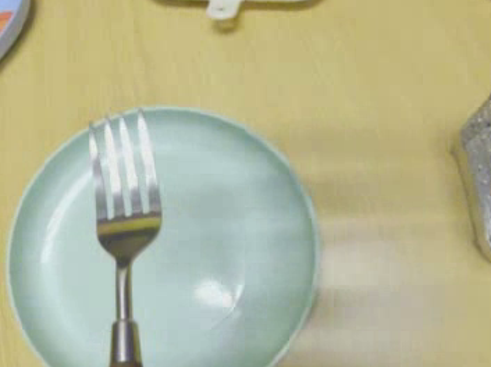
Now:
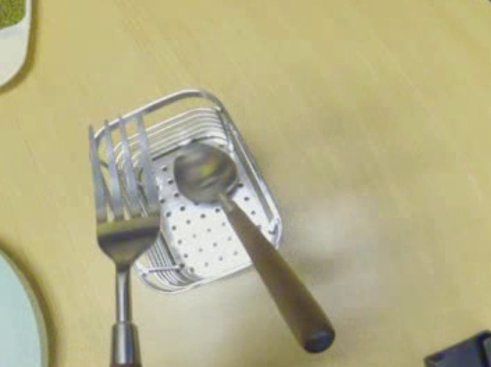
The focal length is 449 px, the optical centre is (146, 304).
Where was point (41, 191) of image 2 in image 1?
[327, 113]
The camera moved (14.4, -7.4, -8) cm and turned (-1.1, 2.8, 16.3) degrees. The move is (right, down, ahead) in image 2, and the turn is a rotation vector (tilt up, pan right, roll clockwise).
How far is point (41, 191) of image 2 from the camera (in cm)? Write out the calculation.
In image 1: (327, 113)
Lens distortion: too large to triangulate
Estimated depth: about 33.5 cm
